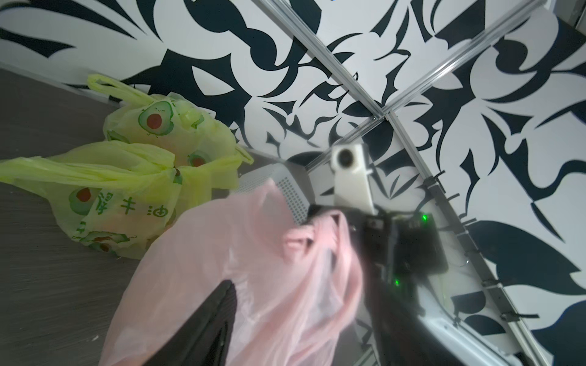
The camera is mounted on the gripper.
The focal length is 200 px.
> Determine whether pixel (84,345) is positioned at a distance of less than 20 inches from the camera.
Yep
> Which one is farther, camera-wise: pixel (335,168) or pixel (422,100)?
Pixel (422,100)
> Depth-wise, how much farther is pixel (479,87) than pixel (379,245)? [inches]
About 18.0 inches
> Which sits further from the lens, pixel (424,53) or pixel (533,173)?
Pixel (424,53)
